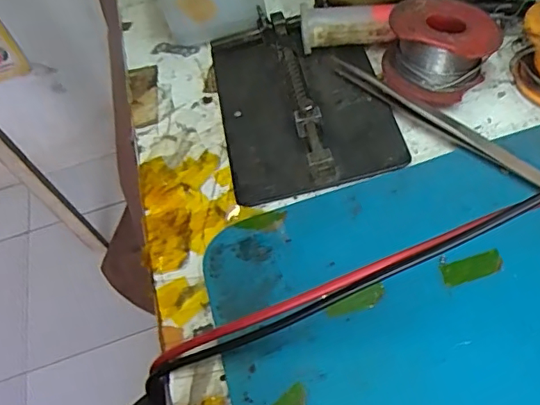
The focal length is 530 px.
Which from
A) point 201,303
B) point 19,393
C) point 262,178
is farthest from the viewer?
point 19,393

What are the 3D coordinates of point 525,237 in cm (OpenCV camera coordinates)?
(10.0, 1.3, 19.5)

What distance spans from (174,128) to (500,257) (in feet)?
0.554

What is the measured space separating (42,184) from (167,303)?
3.841 ft

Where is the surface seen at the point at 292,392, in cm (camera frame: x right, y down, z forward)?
(0.8, 6.5, 17.8)

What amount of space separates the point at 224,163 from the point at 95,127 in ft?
5.055

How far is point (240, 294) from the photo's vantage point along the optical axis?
0.207m

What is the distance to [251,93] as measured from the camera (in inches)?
10.93

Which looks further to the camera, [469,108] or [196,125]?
[196,125]

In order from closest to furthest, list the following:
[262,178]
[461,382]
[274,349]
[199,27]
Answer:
1. [461,382]
2. [274,349]
3. [262,178]
4. [199,27]

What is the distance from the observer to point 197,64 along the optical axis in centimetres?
30.9

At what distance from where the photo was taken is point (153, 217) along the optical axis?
0.242 meters

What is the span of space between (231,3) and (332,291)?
0.598 ft

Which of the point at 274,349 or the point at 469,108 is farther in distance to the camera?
the point at 469,108

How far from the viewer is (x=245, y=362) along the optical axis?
0.190 meters

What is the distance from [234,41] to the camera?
30.2cm

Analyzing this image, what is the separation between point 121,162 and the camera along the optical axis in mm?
1036

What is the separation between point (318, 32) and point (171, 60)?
8.9cm

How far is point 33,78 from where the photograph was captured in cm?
154.9

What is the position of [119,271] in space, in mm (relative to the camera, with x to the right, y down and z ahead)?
(-364, 176, 1387)

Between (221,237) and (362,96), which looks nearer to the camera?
(221,237)

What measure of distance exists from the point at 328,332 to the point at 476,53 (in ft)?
0.458

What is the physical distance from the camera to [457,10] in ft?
0.814
